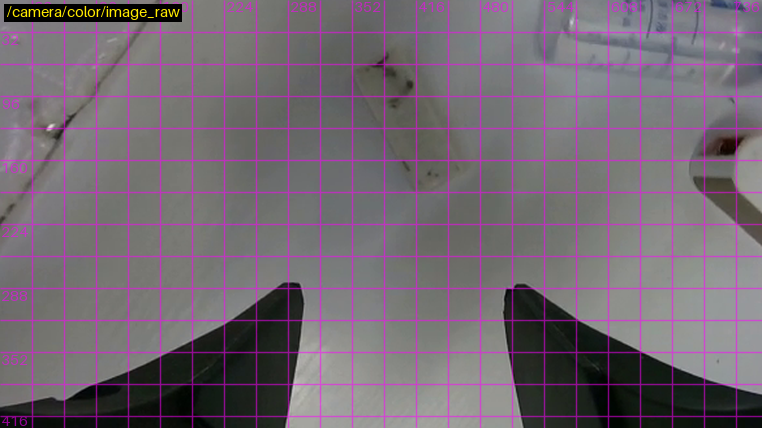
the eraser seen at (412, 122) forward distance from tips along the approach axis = 0.08 m
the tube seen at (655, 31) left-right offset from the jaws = right by 0.09 m
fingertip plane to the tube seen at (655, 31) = 0.09 m
